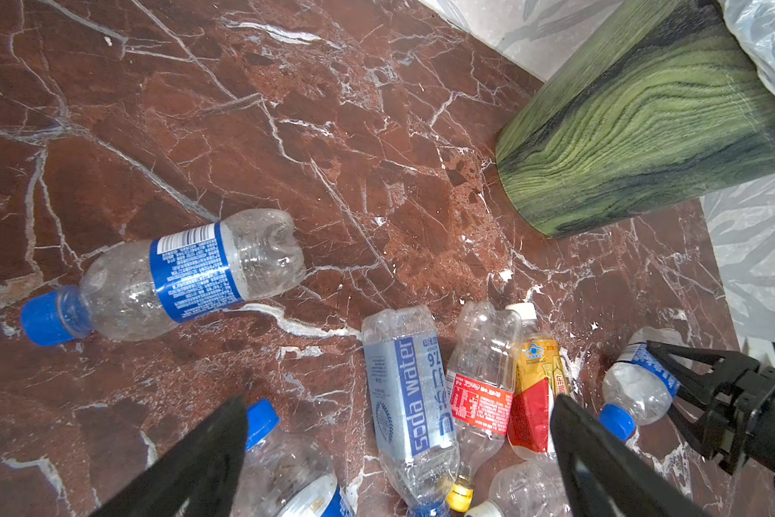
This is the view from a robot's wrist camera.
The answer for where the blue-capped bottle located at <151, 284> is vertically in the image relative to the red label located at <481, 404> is up.
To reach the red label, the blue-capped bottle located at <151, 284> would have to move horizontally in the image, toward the right.
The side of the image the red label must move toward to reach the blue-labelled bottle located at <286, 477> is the left.
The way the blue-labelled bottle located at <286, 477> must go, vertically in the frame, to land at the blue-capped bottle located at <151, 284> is up.
